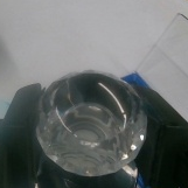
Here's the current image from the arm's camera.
[request] depth from camera for the point at (13, 8)
[reply] Roughly 39.4 cm
[request] Depth estimate for the point at (57, 41), please.
[reply] Roughly 36.2 cm
[request] I want to know how far the point at (78, 155) is from the camera.
[reply] Roughly 8.1 cm
[request] Which is farther away in this picture, the point at (161, 67) or the point at (48, 137)?
[reply] The point at (161, 67)
[request] Out of the point at (26, 1) and the point at (122, 89), which is closer in?
[reply] The point at (122, 89)
